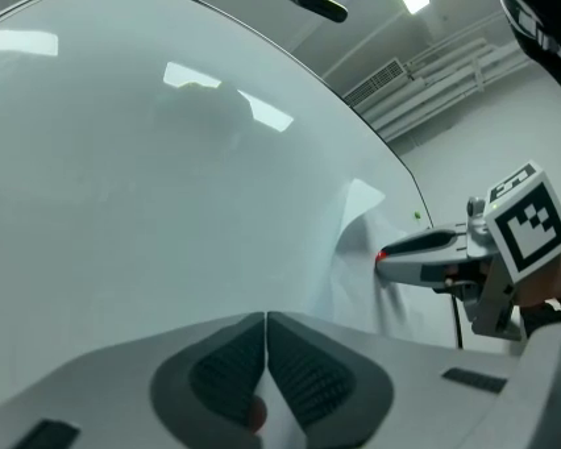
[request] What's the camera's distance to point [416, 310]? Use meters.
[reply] 0.286 meters
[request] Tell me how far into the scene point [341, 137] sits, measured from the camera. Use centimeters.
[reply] 29.3 centimeters
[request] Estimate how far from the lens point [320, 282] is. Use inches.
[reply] 6.0 inches
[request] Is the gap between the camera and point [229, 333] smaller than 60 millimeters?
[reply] No
